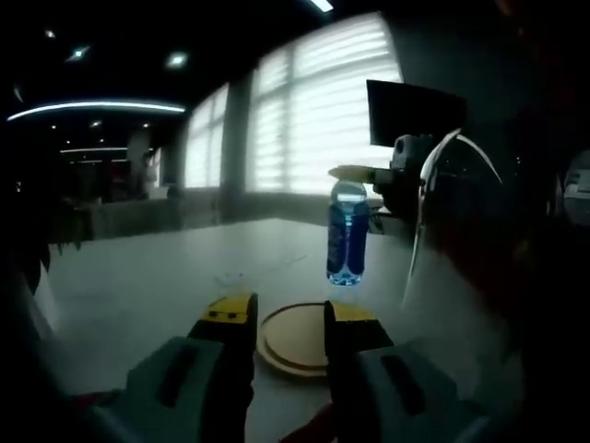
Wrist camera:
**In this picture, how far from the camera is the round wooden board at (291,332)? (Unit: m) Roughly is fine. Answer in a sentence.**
The z-distance from the camera to the round wooden board at (291,332) is 0.24 m.

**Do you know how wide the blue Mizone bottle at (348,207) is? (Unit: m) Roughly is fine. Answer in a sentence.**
The physical width of the blue Mizone bottle at (348,207) comes out to 0.06 m.

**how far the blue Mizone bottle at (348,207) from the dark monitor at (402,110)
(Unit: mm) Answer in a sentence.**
The vector from the blue Mizone bottle at (348,207) to the dark monitor at (402,110) has a length of 858 mm.

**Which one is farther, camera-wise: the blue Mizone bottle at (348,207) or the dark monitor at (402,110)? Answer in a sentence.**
Between the blue Mizone bottle at (348,207) and the dark monitor at (402,110), the one lying at greater depth is the dark monitor.

